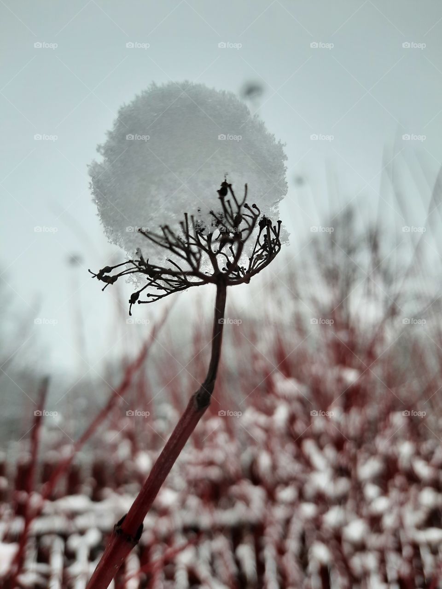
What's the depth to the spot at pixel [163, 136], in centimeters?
14 cm
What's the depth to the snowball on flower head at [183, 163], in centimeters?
13 cm
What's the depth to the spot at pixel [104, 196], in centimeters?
14 cm
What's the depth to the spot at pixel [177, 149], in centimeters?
13 cm
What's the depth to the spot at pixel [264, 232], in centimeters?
13 cm
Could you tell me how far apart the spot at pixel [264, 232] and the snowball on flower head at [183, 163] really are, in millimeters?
24 mm
